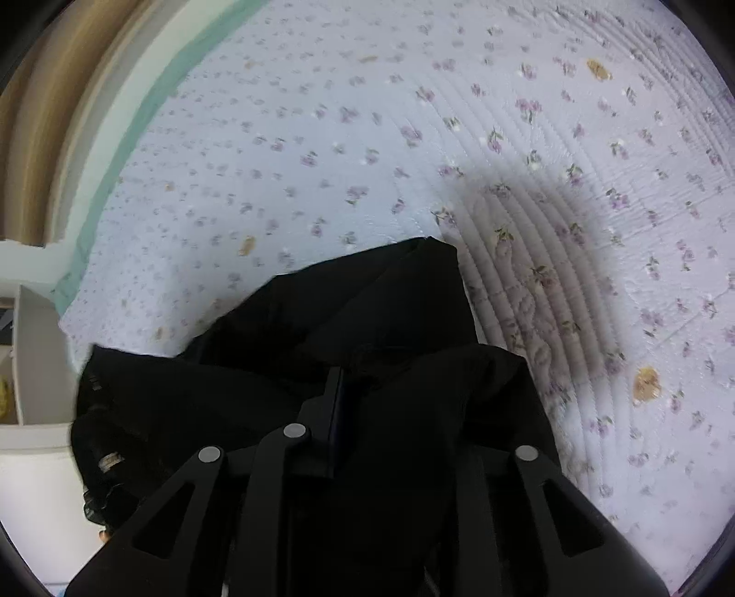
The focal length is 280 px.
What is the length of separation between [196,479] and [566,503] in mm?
97

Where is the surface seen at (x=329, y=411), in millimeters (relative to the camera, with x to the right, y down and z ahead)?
(-13, 36, 92)

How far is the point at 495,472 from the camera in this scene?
63 mm

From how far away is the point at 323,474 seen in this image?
0.067 meters

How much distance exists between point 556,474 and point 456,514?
0.032 metres

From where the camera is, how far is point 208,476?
0.186 ft

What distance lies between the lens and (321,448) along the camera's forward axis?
76 millimetres

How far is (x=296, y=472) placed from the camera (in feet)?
0.218

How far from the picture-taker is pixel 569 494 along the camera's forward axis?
0.149 feet

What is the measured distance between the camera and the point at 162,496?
4.6cm

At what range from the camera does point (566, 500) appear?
0.146 feet

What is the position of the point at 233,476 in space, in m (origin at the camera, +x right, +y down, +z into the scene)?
(-0.037, 0.047, 0.062)

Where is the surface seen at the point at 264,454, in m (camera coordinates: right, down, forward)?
(-0.029, 0.041, 0.068)

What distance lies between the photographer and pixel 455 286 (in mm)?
156
